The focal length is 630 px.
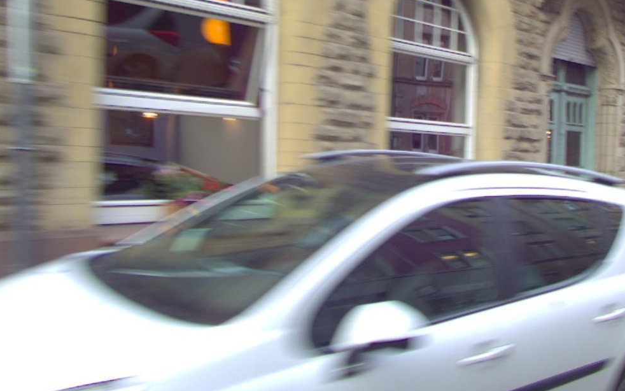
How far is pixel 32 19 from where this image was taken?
16.3ft

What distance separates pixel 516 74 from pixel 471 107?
0.75m

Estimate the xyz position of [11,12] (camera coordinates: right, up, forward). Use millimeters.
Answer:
(-2227, 1324, 4946)

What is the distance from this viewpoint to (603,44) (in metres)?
10.0

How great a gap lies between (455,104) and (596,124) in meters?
3.37

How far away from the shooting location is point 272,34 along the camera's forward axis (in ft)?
21.8

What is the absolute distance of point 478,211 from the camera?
2.75m

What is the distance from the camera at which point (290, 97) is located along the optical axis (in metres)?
6.46

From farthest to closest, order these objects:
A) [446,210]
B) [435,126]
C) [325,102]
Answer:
[435,126]
[325,102]
[446,210]

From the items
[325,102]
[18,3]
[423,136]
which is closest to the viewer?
[18,3]

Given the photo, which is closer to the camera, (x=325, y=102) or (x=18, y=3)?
(x=18, y=3)

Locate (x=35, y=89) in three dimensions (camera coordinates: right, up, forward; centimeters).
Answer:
(-208, 78, 504)

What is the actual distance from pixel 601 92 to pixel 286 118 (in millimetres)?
6599

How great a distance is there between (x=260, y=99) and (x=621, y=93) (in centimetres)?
677

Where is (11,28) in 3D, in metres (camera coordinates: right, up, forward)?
(-2.23, 1.21, 4.95)

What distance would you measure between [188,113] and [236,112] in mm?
507

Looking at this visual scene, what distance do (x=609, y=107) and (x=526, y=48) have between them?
277cm

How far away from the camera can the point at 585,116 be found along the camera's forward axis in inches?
410

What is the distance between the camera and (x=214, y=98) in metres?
6.62

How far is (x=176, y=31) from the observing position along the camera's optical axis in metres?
11.8

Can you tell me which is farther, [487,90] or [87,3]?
[487,90]

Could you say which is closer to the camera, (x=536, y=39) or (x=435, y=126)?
(x=435, y=126)

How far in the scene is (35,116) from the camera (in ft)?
16.6
